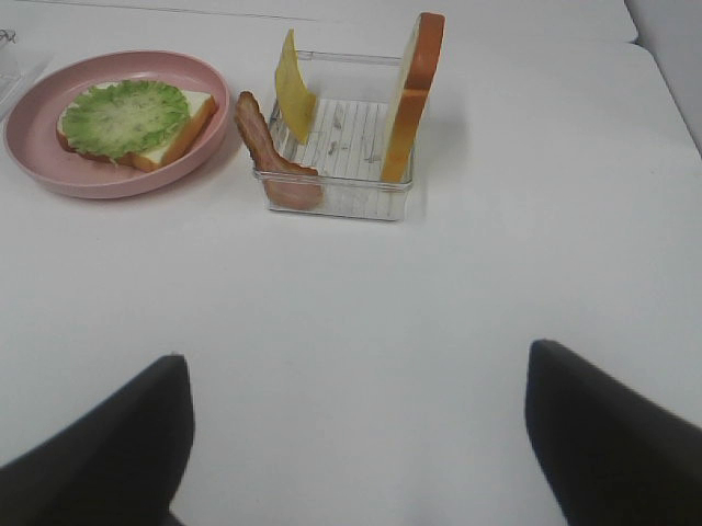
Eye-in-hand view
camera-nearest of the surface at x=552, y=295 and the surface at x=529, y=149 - The surface at x=552, y=295
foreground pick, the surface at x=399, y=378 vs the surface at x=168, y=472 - The surface at x=168, y=472
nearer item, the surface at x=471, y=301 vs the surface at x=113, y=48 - The surface at x=471, y=301
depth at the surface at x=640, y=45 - 68 cm
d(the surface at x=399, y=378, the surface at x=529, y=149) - 28 cm
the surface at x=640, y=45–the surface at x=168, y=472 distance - 76 cm
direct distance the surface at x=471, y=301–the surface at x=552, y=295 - 6 cm
